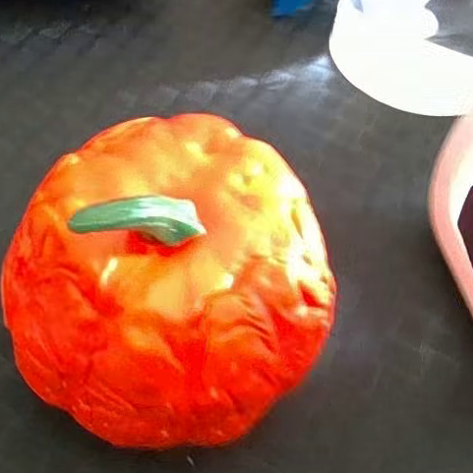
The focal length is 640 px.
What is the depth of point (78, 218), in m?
0.120
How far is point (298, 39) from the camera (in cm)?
25.1
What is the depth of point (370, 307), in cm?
18.6
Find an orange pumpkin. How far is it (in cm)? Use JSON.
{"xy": [169, 280], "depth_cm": 12.4}
